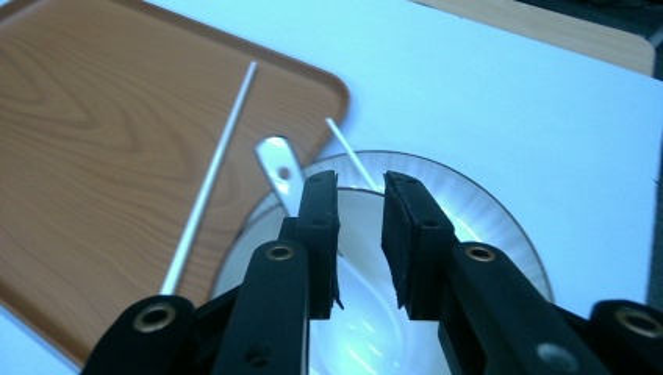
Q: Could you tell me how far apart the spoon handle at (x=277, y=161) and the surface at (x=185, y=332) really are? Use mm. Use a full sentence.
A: The spoon handle at (x=277, y=161) and the surface at (x=185, y=332) sit about 114 mm from each other.
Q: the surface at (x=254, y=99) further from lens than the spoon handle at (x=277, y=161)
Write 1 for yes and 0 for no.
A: 1
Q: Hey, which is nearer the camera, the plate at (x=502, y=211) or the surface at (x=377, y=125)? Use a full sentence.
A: Comparing the plate at (x=502, y=211) and the surface at (x=377, y=125), the smaller distance from the camera belongs to the plate at (x=502, y=211).
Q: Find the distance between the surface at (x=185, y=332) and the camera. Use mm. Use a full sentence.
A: The surface at (x=185, y=332) lies at roughly 55 mm from the camera.
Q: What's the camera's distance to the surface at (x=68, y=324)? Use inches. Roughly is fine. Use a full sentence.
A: The depth of the surface at (x=68, y=324) is 8 in.
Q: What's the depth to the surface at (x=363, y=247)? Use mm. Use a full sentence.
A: Seen from the camera, the surface at (x=363, y=247) lies at a depth of 188 mm.
